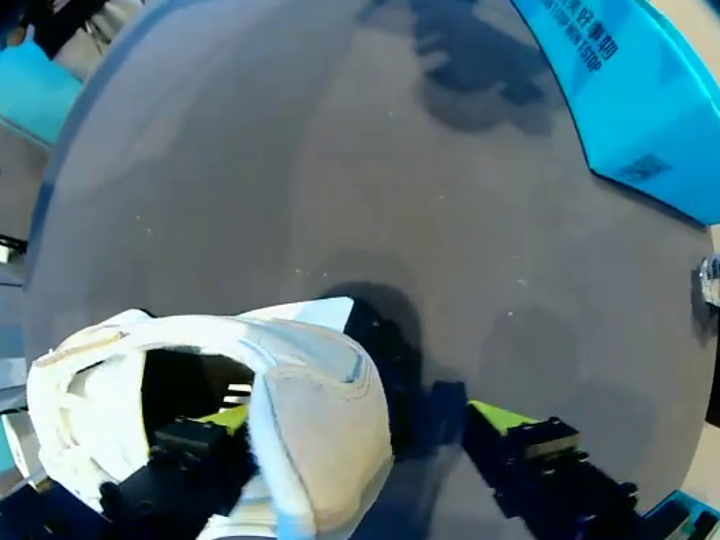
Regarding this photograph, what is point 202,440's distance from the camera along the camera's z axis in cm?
6.2

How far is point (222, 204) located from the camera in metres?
0.17

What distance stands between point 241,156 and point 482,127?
6.80 inches

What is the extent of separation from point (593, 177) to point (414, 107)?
0.16 metres

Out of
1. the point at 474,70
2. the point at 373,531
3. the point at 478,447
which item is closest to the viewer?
the point at 478,447

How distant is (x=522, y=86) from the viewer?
0.19m

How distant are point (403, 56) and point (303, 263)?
0.622ft

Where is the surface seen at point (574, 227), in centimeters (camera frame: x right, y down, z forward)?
(15.7, -3.6, 16.8)

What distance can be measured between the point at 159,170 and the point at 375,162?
17.0cm

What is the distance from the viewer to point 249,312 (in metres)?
0.16

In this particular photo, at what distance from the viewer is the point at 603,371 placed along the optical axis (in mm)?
153

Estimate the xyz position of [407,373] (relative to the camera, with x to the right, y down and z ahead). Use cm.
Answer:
(2.8, 6.0, 15.7)

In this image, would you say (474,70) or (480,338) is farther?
(474,70)

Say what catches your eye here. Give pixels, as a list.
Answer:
- shoe (310, 436)

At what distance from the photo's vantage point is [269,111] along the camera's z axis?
184mm

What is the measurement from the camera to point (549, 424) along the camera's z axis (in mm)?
62

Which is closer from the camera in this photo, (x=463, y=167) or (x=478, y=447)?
(x=478, y=447)

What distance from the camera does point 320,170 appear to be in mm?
175
